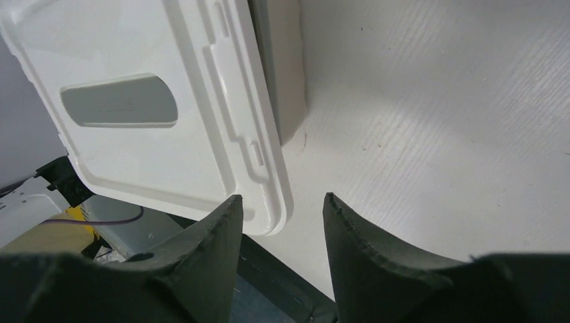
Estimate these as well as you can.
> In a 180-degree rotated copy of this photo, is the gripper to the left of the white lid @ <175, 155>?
yes
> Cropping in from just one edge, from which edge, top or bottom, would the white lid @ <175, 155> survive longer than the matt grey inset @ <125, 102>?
top
